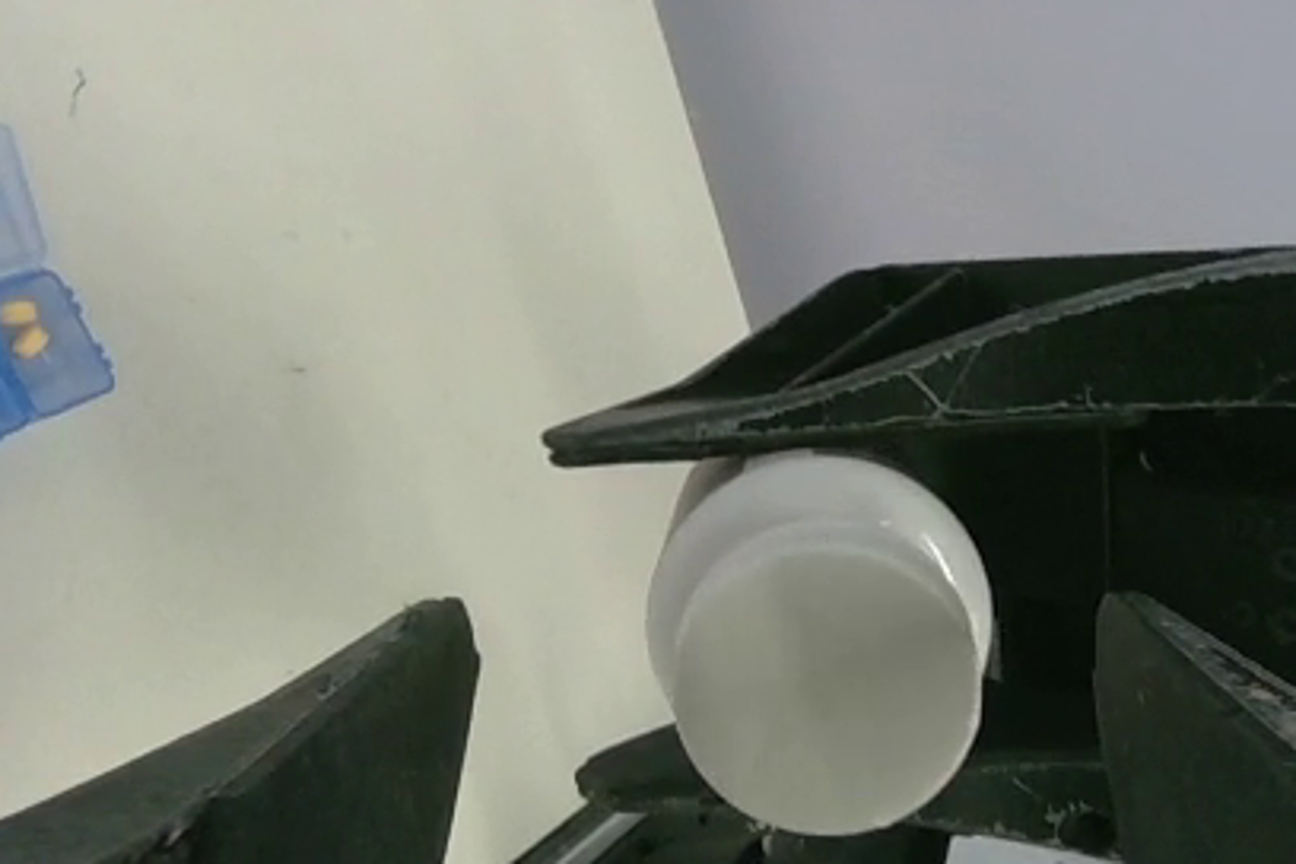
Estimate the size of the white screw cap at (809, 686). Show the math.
Real size ≈ 5.0 cm
Opposite edges: (786, 831), (846, 458)
Size in pixels = sqrt((846 - 786)^2 + (831 - 458)^2) = 378 px
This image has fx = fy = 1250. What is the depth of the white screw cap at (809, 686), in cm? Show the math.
Depth = focal length * real size / size in pixels = 1250 * 5.0 / 378 = 16.5 cm
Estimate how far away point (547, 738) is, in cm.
51.7
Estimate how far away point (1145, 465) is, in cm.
20.9
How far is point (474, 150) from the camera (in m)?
0.547
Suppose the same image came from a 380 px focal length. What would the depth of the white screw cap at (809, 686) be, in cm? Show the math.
Depth = focal length * real size / size in pixels = 380 * 5.0 / 378 = 5.0 cm
